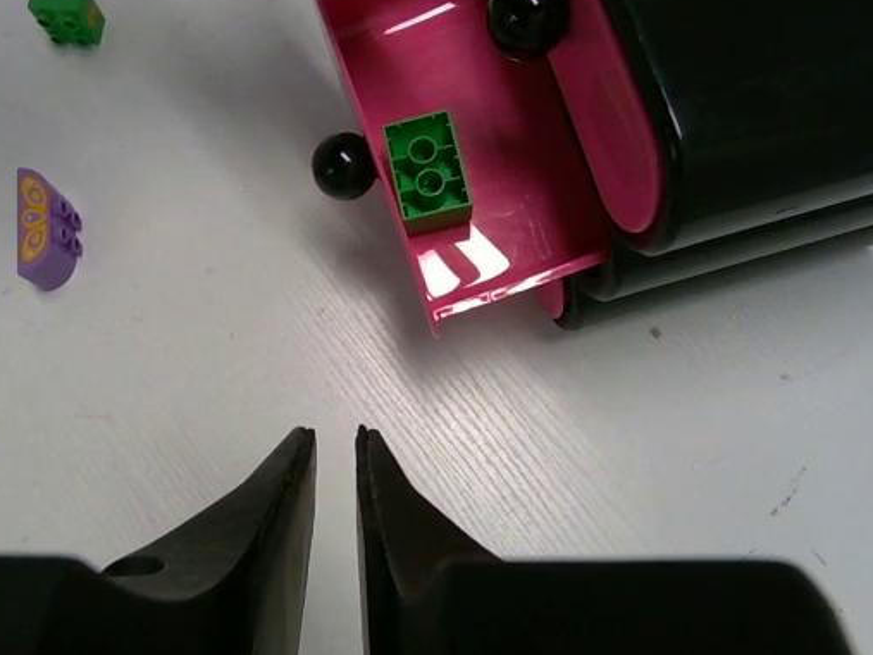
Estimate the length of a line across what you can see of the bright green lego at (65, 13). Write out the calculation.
True size ≈ 4.1 cm
Opposite edges: (29, 11), (101, 15)
Size in the image = √((101 − 29)² + (15 − 11)²) = 72 px
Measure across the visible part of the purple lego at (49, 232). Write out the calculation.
True size ≈ 5.8 cm
Opposite edges: (49, 185), (49, 288)
Size in the image = 288 − 185 = 103 px
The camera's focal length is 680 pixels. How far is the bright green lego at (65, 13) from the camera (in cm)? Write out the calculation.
Depth = focal length × true size / size in the image = 680 × 4.1 / 72 = 38.7 cm
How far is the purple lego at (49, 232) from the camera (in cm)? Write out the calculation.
Depth = focal length × true size / size in the image = 680 × 5.8 / 103 = 38.3 cm
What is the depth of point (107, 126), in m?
0.415
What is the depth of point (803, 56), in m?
0.204
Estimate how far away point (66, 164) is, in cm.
41.2
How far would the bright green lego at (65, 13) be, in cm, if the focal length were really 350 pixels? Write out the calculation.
Depth = focal length × true size / size in the image = 350 × 4.1 / 72 = 19.9 cm
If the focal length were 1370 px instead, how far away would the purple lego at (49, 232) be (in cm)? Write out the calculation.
Depth = focal length × true size / size in the image = 1370 × 5.8 / 103 = 77.1 cm
